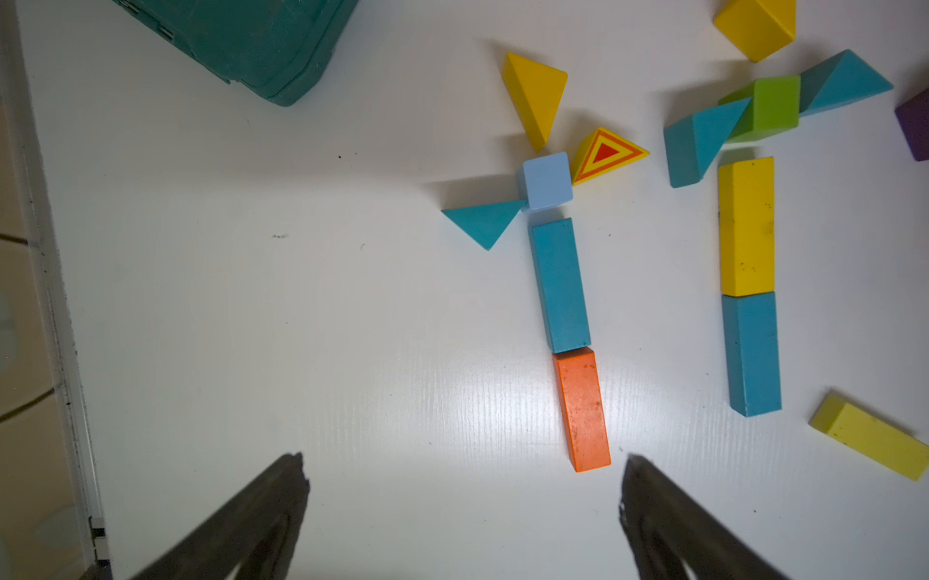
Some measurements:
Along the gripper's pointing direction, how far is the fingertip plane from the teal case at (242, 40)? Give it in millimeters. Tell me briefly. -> Roughly 152 millimetres ahead of the tips.
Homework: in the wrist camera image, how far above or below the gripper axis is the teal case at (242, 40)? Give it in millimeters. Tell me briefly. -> About 122 millimetres up.
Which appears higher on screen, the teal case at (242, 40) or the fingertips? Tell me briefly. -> In the 2D image, the teal case at (242, 40) appears higher than the fingertips.
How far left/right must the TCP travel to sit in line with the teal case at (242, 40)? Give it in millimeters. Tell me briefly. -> Just about 121 millimetres left.
